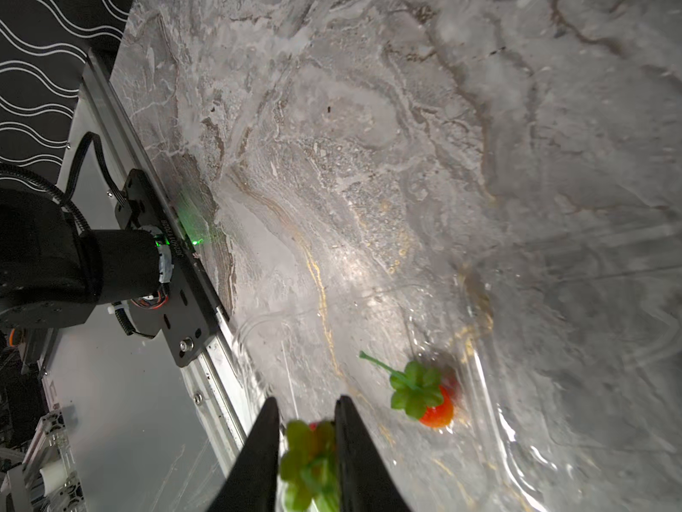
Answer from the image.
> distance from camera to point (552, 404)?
~13.9 centimetres.
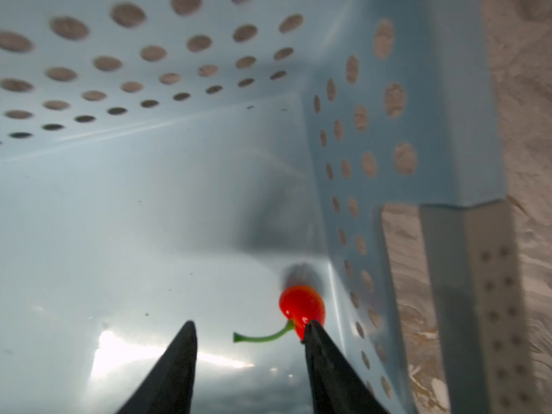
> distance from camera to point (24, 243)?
~11.3 centimetres.
